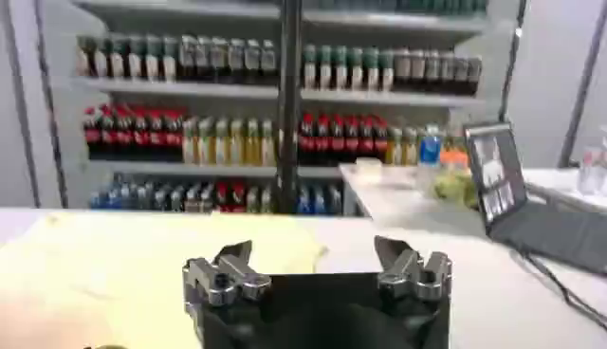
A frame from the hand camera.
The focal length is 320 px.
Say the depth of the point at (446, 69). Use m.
approx. 1.48 meters
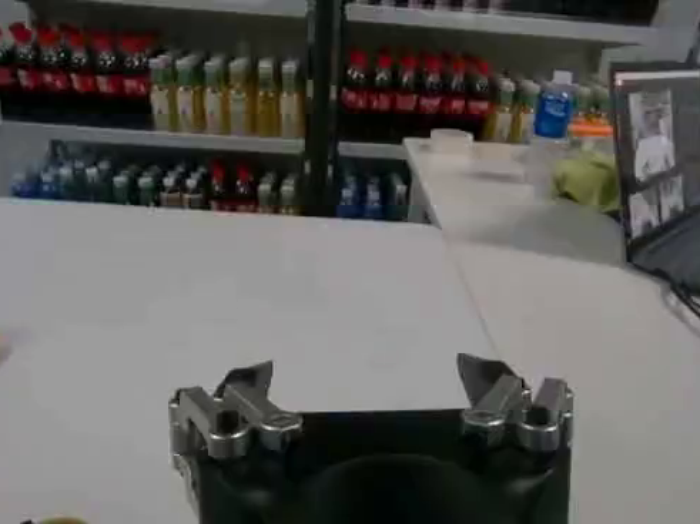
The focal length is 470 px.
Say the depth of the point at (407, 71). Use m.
approx. 1.34 meters
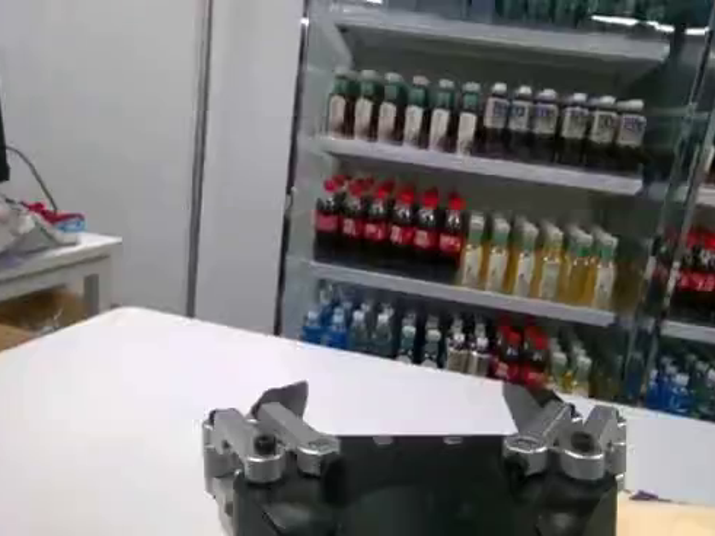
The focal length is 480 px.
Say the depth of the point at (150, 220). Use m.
approx. 2.19 meters
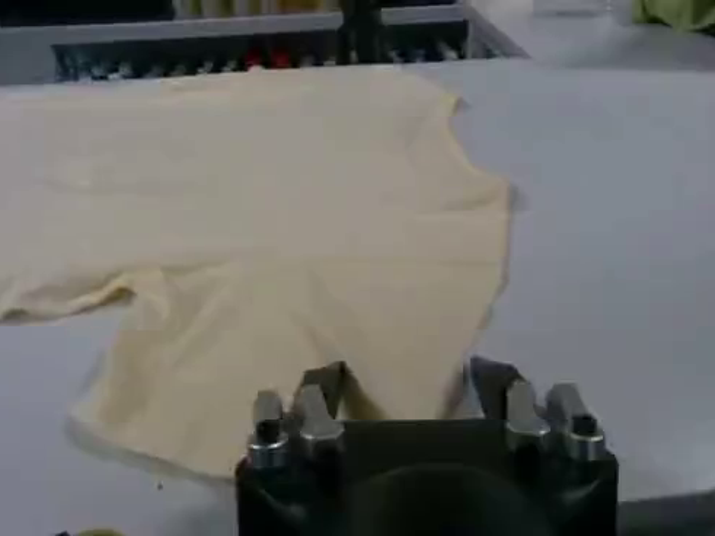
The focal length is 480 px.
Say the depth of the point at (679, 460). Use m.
approx. 0.18 meters
